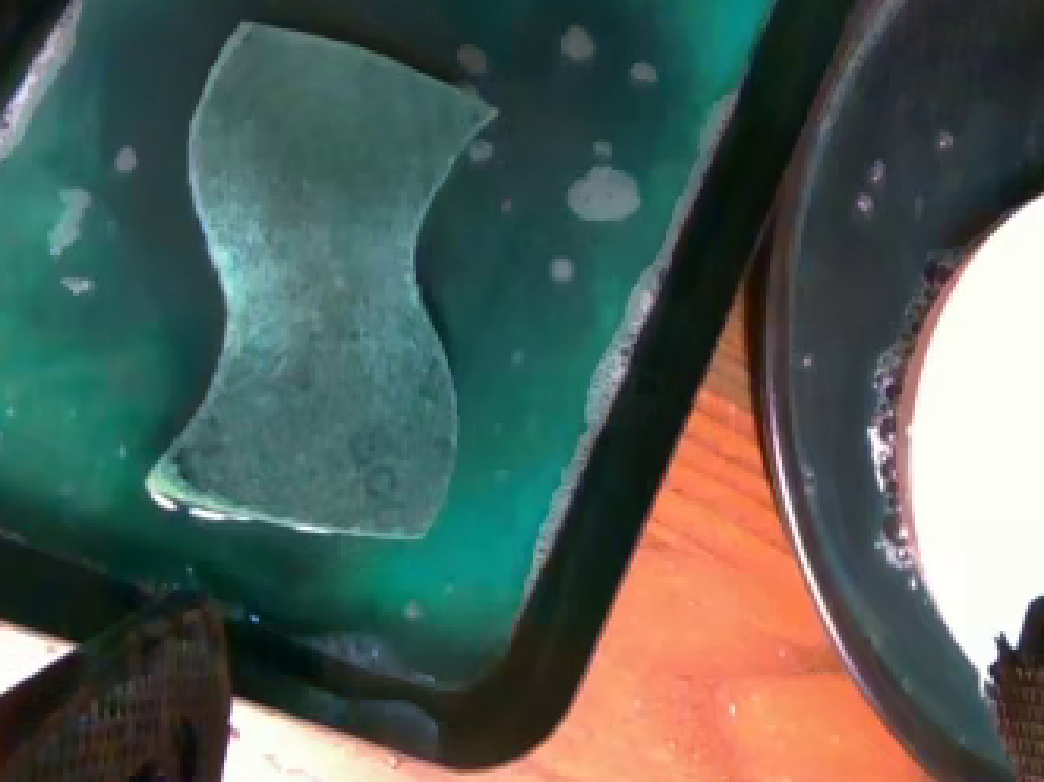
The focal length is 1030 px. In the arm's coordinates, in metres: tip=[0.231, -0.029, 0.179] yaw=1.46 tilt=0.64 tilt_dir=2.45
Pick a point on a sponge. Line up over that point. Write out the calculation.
Sponge: pixel (313, 446)
Where the gripper would land: (340, 460)
Offset right in the image ~ -0.008 m
Offset up in the image ~ 0.004 m
Image right, in the arm's axes = (cos(yaw), sin(yaw)) = (cos(1.46), sin(1.46)) = (0.111, 0.994)
Image up, in the arm's axes = (-sin(yaw), cos(yaw)) = (-0.994, 0.111)
Move = offset right * image right + offset up * image up = -0.008 * (0.111, 0.994) + 0.004 * (-0.994, 0.111) = (-0.005, -0.008) m
New position = tip + move = (0.231, -0.029) + (-0.005, -0.008) = (0.226, -0.037) m
Length of the move = sqrt((-0.005)**2 + (-0.008)**2) = 0.009 m
Lined up before the move (within 0.02 m)? 0.009 < 0.02, so yes
